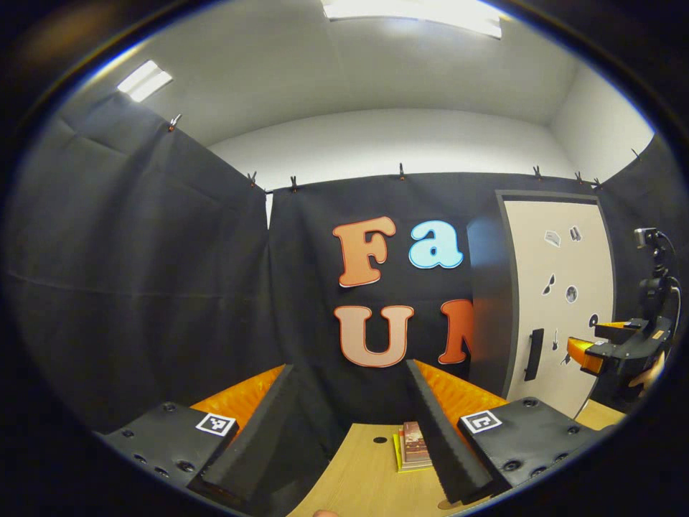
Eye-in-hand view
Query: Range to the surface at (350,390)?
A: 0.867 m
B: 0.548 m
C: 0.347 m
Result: A
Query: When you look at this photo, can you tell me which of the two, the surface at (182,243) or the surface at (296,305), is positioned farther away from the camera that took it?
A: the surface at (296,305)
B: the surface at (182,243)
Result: A
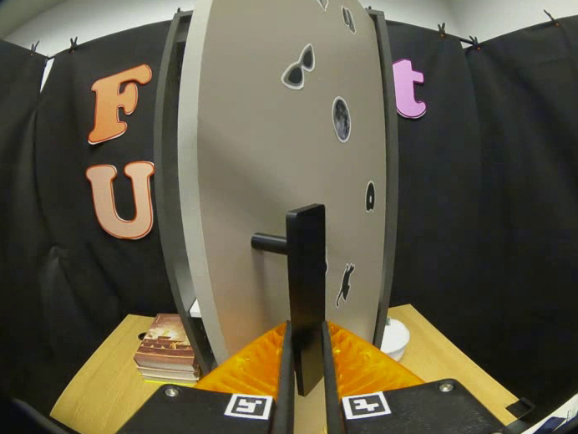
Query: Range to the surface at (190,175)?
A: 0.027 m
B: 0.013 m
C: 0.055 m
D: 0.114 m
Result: D
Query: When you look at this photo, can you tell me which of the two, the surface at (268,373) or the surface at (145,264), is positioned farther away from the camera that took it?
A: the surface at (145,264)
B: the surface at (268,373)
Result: A
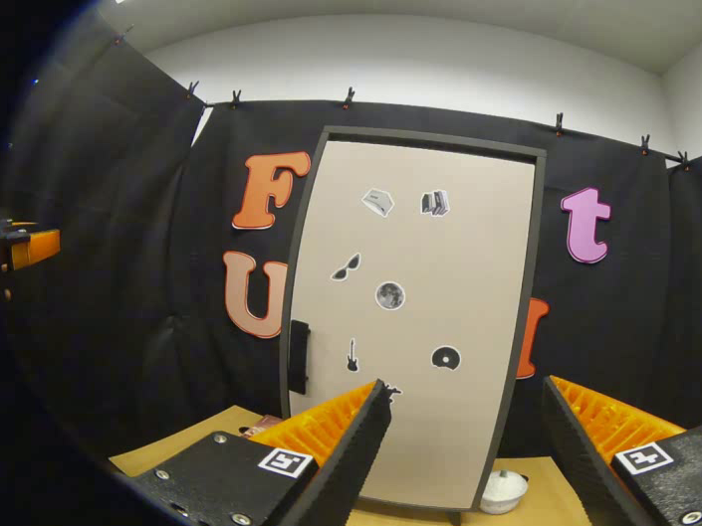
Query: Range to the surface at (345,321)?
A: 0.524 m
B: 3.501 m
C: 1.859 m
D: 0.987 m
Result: A
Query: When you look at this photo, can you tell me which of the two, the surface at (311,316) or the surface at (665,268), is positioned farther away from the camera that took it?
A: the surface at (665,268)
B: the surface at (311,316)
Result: A
